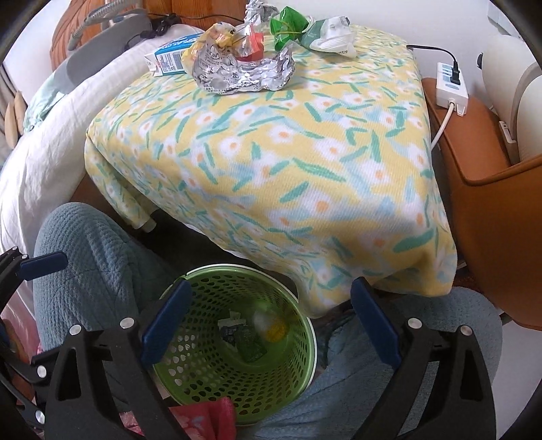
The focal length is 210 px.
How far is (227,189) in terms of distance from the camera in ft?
0.428

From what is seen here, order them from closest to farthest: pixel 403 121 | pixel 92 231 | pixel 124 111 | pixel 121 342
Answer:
pixel 121 342, pixel 403 121, pixel 124 111, pixel 92 231

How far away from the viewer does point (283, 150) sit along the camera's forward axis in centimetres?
11.3

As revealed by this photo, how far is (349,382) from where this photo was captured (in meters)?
0.132

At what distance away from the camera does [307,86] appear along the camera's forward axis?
0.146 m

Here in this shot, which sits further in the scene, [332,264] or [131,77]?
[131,77]

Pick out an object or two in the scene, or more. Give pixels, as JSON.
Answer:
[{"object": "white-green packet", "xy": [330, 37]}, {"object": "power strip", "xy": [452, 84]}]

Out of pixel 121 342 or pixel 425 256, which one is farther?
pixel 425 256

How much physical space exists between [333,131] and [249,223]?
0.296ft

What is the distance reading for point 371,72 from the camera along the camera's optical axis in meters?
0.158

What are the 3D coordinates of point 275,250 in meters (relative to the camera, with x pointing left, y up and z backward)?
(-0.005, -0.025, -0.186)

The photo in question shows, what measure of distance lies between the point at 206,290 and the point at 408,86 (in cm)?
44.0

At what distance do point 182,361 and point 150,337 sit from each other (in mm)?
359

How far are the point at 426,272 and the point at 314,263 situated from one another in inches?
3.59

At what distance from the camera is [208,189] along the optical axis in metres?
0.141

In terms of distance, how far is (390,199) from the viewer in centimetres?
9.4

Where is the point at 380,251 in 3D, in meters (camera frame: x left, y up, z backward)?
(-0.060, -0.016, -0.102)

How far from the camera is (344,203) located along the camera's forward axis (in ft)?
0.332
